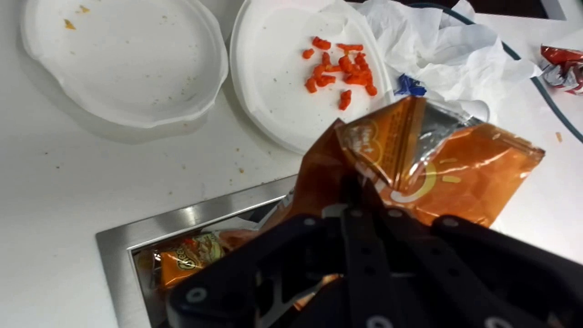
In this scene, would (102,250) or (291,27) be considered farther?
(291,27)

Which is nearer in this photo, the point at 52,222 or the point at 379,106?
the point at 52,222

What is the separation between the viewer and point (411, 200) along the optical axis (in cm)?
14.9

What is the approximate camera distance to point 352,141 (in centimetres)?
15.1

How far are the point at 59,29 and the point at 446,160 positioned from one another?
28.0 centimetres

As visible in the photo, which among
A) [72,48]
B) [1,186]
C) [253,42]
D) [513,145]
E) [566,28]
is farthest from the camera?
[566,28]

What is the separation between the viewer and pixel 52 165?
0.226 m

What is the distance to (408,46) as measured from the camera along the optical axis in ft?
1.470

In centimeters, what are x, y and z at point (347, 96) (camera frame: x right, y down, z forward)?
(6.1, -7.7, 37.7)

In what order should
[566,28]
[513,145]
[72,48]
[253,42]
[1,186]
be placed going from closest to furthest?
[513,145] → [1,186] → [72,48] → [253,42] → [566,28]

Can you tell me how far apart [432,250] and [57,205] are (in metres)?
0.232

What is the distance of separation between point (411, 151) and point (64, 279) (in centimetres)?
22.3

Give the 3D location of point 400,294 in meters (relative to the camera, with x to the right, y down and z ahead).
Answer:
(0.028, 0.034, 0.088)

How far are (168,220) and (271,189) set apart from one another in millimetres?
93

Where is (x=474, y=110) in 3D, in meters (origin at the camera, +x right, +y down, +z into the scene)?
(0.252, -0.077, 0.468)

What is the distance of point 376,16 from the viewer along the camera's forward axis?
439 millimetres

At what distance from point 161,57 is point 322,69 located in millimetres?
167

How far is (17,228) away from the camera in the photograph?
20.7 centimetres

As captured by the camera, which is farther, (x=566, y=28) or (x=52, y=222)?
(x=566, y=28)

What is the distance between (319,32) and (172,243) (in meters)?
0.286

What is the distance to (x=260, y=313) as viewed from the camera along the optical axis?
9.4 cm

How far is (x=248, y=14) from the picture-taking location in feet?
1.012

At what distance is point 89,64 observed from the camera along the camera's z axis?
0.255m
